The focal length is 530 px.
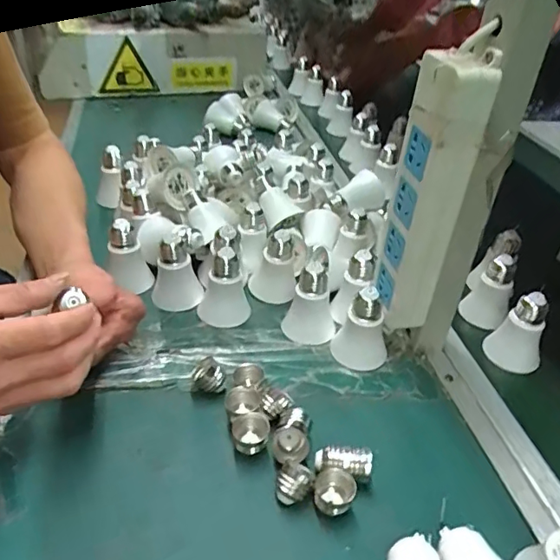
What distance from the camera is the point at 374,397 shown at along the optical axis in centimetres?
45.5

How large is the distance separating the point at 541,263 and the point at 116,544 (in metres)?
0.612

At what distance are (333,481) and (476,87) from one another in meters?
0.284

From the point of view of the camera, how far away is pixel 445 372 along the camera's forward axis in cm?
48.2

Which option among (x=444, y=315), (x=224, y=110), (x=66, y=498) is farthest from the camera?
(x=224, y=110)

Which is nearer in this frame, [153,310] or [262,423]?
[262,423]

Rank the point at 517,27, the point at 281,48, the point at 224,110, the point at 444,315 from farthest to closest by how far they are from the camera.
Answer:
the point at 281,48 > the point at 224,110 > the point at 444,315 > the point at 517,27

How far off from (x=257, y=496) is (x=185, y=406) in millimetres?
96

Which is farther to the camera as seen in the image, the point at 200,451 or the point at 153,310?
the point at 153,310

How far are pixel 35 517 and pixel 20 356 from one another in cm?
11.3

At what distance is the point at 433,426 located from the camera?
16.84 inches

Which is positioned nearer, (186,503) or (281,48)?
(186,503)

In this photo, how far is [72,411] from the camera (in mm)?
418

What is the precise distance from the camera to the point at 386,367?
48.2cm

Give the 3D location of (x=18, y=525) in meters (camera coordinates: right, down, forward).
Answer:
(-0.171, 0.161, 0.345)

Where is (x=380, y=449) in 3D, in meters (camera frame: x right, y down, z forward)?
(0.079, 0.133, 0.412)

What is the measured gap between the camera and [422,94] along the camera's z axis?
38.3 centimetres

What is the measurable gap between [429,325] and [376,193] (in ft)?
0.735

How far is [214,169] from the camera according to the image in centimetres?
65.2

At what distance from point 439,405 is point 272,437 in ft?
0.497

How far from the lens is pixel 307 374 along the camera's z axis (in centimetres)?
47.1

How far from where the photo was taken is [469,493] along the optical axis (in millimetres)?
379

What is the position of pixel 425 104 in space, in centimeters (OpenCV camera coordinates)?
(10.5, -12.7, 38.0)
